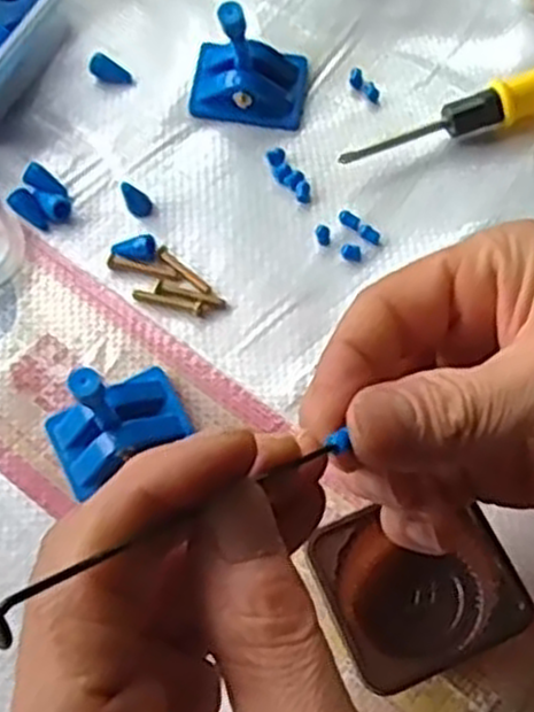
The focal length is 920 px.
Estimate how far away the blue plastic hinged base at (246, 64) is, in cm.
35.5
